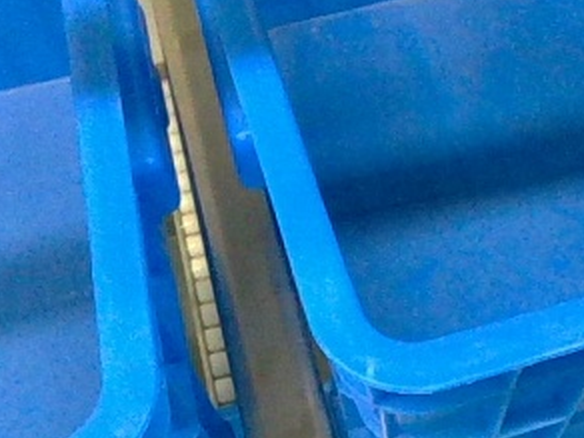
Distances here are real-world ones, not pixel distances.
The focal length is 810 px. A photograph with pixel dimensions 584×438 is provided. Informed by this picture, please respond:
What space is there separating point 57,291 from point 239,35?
0.665 ft

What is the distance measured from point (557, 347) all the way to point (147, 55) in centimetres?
20.1

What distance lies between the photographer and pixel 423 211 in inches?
16.98

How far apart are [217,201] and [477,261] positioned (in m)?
0.14

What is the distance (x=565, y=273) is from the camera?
401 mm

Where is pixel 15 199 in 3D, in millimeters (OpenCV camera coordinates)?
(-149, -9, 468)

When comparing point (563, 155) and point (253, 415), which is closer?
point (253, 415)

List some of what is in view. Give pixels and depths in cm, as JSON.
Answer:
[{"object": "metal divider", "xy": [263, 305], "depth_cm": 38.9}]

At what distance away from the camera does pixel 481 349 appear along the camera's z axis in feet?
0.68

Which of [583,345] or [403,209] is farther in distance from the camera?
[403,209]

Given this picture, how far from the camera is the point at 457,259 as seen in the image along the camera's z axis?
1.353 ft

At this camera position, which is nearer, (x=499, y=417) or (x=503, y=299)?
(x=499, y=417)

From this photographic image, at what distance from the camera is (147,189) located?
0.28 m

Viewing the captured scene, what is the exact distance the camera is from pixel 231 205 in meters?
0.43

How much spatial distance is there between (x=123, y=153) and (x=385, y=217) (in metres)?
0.20

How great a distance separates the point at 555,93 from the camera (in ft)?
1.53

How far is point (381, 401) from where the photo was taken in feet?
0.74

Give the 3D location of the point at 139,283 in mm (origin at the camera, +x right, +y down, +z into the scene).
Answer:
(-42, 18, 232)
